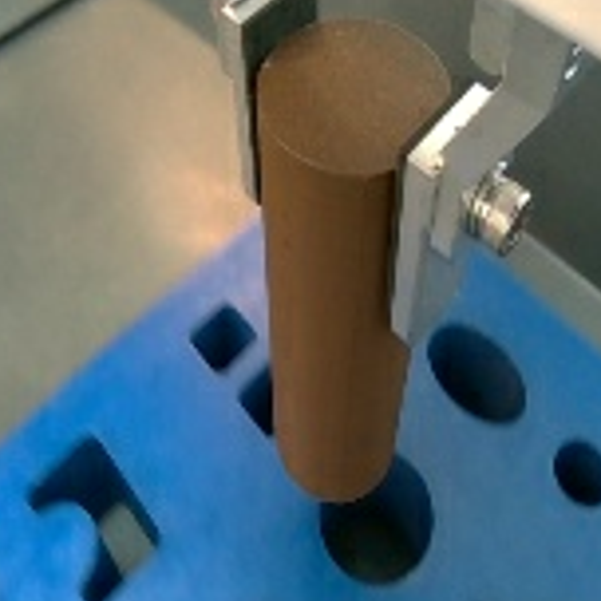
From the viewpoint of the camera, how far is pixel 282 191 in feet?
0.40

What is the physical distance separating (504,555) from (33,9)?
44.3cm

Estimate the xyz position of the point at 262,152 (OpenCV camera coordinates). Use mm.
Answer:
(-7, -22, 122)

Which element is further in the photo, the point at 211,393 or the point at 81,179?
the point at 81,179

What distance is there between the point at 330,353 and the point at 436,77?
51 millimetres

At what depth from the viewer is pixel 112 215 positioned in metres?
0.38

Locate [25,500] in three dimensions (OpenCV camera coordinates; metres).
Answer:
(-0.105, 0.058, 0.234)

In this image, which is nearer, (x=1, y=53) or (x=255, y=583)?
(x=255, y=583)

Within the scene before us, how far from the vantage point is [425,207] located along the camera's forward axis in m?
0.11

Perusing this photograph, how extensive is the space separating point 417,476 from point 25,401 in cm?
20.3

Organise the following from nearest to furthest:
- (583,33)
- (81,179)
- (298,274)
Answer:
1. (583,33)
2. (298,274)
3. (81,179)

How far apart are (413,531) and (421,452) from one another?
32 mm

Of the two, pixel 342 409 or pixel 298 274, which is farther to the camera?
pixel 342 409

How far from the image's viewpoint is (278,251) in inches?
5.21

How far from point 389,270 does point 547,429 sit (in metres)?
0.15

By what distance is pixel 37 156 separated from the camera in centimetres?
40.7

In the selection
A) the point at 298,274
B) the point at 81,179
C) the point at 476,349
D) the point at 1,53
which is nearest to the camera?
the point at 298,274

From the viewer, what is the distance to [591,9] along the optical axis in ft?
0.24

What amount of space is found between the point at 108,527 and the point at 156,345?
0.07 m

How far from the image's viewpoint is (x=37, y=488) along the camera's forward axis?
240 millimetres

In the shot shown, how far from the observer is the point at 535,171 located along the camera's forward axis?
1.129 feet

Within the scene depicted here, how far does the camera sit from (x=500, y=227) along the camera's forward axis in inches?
4.13

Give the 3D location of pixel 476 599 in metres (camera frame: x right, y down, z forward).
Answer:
(0.062, 0.079, 0.211)
